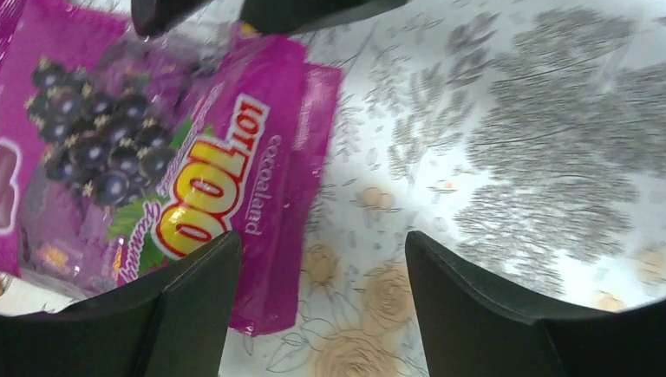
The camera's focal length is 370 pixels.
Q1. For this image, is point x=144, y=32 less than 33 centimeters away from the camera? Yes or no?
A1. Yes

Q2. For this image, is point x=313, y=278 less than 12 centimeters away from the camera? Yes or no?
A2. No

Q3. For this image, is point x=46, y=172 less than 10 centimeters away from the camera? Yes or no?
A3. No

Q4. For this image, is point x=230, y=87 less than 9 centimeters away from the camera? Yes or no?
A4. No

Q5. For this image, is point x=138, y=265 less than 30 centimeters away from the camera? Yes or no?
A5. Yes

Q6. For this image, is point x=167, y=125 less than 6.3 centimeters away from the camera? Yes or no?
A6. No

